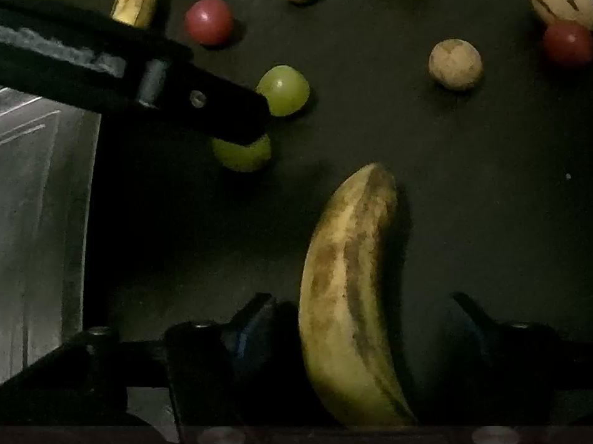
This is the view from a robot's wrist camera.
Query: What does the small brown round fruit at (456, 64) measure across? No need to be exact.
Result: 27 mm
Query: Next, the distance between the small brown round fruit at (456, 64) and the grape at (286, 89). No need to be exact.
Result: 85 mm
